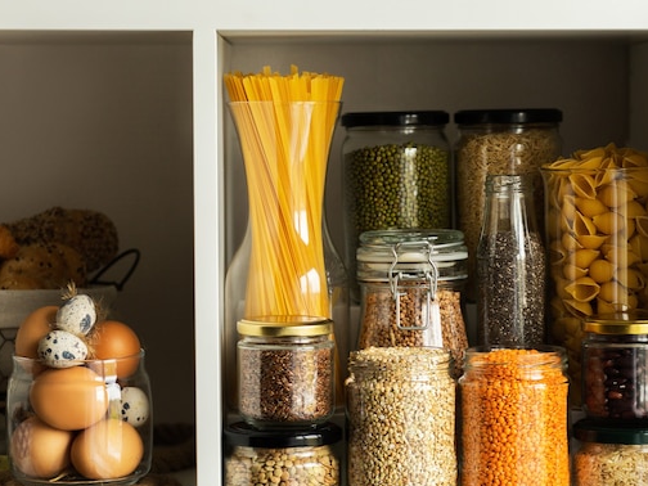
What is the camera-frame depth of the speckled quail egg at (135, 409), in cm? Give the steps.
Edge pixels: (135, 386), (135, 427)
True size across the view ≈ 4.4 cm
Size in the image = 427 − 386 = 41 px
Focal length ≈ 1170 px
Distance from the camera = focal length × true size / size in the image = 1170 × 4.4 / 41 = 125.6 cm
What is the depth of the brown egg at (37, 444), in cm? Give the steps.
Edge pixels: (33, 416), (33, 478)
True size across the view ≈ 6.6 cm
Size in the image = 478 − 416 = 62 px
Distance from the camera = focal length × true size / size in the image = 1170 × 6.6 / 62 = 124.5 cm
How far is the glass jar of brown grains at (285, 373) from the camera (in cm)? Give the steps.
Edge pixels: (285, 321), (285, 427)
True size across the view ≈ 11.3 cm
Size in the image = 427 − 321 = 106 px
Distance from the camera = focal length × true size / size in the image = 1170 × 11.3 / 106 = 124.7 cm
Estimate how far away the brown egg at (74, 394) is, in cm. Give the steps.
Edge pixels: (29, 400), (108, 400)
True size across the view ≈ 8.4 cm
Size in the image = 108 − 29 = 79 px
Distance from the camera = focal length × true size / size in the image = 1170 × 8.4 / 79 = 124.4 cm
